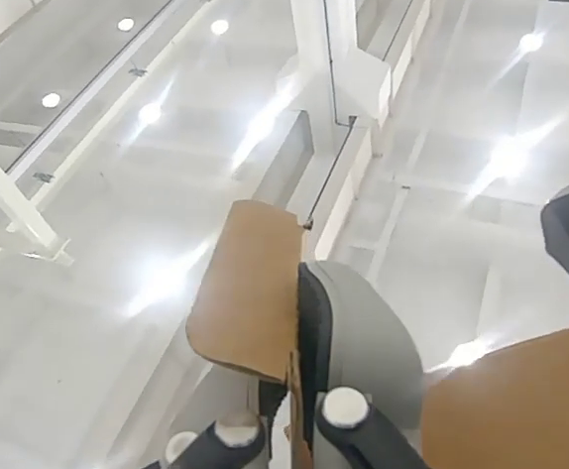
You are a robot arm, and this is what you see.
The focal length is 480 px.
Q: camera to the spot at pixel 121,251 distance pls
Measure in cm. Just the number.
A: 472
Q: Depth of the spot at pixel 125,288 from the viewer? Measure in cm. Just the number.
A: 454
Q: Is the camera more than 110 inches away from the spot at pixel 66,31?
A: Yes.
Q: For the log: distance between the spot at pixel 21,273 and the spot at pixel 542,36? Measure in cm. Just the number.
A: 599
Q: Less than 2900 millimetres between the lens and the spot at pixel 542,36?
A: No.
